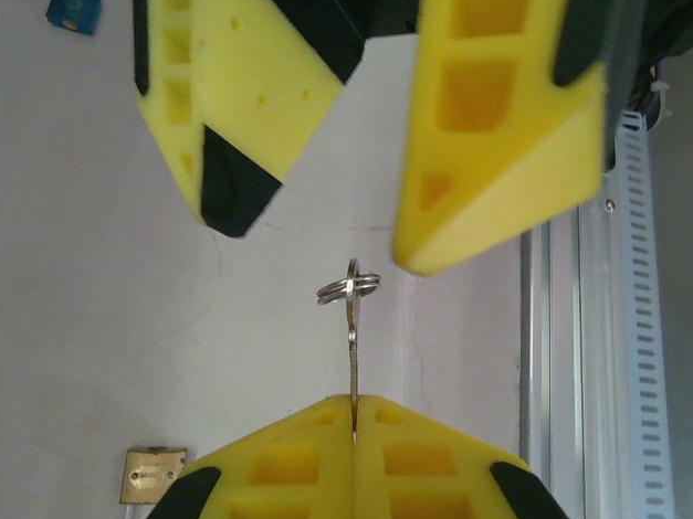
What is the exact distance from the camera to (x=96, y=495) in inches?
8.91

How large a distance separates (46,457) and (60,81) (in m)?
0.217

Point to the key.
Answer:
[353,358]

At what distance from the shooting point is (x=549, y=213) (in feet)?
0.243

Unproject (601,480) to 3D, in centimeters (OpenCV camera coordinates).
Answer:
(18.4, 15.9, 30.9)

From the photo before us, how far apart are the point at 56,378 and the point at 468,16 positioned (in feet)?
0.858

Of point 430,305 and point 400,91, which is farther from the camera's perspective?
point 400,91

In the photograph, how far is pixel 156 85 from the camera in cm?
9.9

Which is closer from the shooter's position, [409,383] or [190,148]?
[190,148]

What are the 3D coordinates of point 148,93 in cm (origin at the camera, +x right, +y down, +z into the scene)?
(-4.7, -3.9, 10.2)

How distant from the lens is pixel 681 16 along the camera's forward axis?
27.6 cm

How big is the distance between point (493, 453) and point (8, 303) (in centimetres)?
26.4

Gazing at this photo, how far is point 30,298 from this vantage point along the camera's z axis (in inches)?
9.29

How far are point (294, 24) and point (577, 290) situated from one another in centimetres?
31.3

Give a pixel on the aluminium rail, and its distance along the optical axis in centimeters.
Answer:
[630, 327], 34.9 centimeters

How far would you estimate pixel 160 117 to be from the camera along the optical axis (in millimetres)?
100

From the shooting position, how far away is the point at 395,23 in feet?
0.413

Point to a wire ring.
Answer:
[348,288]

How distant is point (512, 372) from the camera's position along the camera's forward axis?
312mm

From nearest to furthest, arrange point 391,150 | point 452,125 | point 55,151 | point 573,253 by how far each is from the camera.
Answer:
point 452,125 → point 55,151 → point 391,150 → point 573,253
